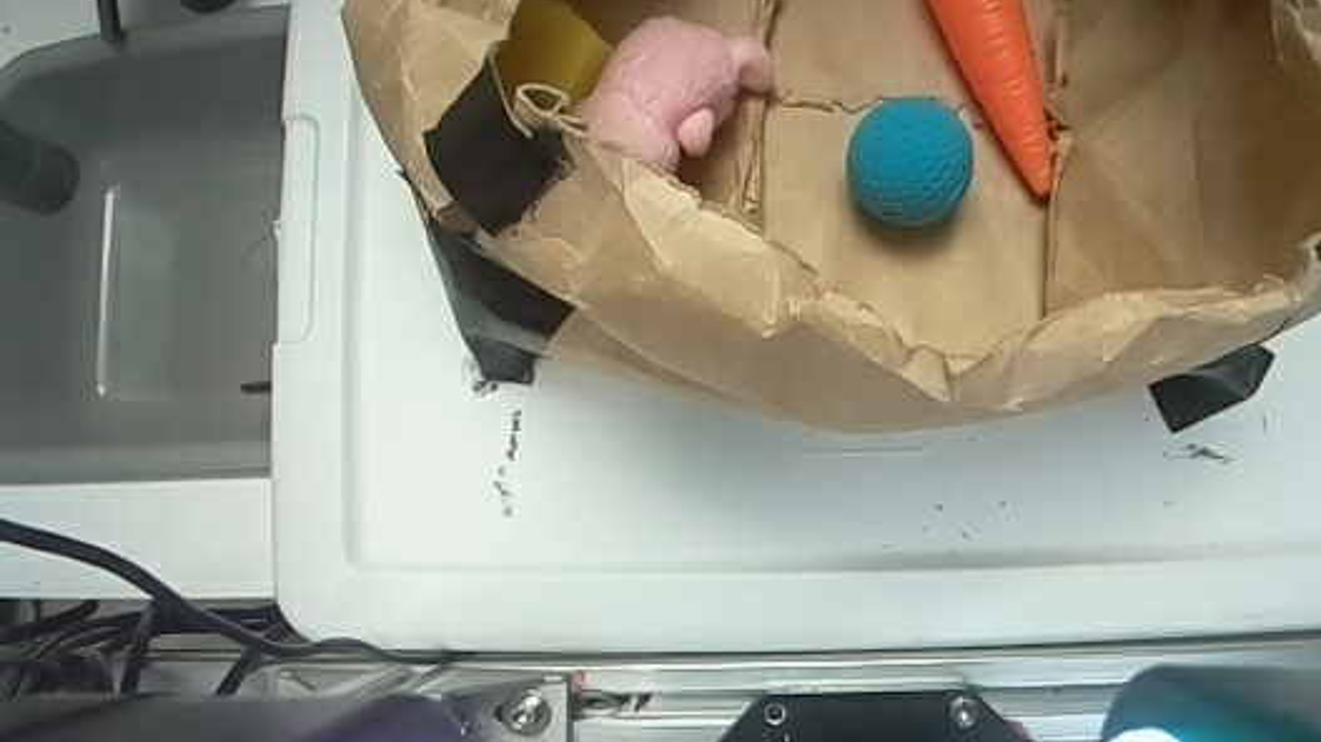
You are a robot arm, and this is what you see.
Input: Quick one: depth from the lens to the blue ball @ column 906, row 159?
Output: That's 26.0 cm.
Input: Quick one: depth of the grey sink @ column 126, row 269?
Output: That's 30.9 cm.
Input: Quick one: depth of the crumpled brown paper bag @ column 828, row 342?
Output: That's 15.9 cm.
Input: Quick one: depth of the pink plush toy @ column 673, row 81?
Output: That's 25.1 cm.
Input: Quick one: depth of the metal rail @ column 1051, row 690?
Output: That's 27.7 cm.
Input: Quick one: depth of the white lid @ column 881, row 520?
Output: That's 28.2 cm.
